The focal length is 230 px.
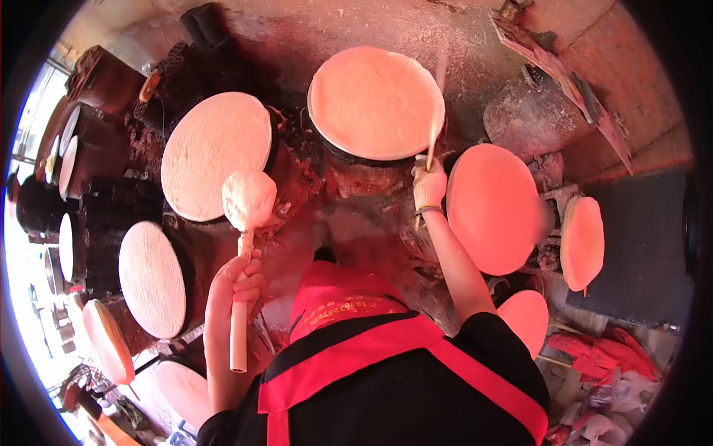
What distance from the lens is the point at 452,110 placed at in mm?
1195

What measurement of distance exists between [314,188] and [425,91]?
0.651 metres

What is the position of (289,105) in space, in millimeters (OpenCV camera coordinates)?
(-439, -819, 1370)

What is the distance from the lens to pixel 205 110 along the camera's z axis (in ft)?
1.652

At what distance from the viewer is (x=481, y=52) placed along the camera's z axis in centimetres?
68.0

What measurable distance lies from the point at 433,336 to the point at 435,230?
0.240 metres

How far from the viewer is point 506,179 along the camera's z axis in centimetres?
52.9

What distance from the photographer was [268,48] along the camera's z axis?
955 mm

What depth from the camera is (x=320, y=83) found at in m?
0.532

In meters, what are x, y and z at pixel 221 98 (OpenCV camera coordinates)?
(-0.384, -0.371, 0.510)

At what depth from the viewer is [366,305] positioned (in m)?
0.434

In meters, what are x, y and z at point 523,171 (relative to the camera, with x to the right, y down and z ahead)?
(0.533, -0.169, 0.550)

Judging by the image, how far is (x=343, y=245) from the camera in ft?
4.380

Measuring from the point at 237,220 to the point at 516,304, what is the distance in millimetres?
746

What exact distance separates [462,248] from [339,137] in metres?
0.377

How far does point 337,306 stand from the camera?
0.442 metres
